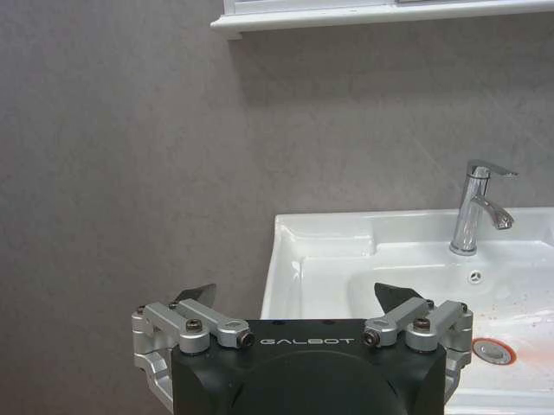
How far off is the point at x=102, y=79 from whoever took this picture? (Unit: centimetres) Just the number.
69.9
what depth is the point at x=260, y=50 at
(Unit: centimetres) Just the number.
65.9
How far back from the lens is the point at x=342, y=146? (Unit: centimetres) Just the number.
71.4
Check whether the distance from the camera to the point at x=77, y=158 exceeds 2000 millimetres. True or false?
False.
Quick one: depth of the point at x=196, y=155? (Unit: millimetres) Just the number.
743
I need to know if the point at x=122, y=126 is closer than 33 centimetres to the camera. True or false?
False.
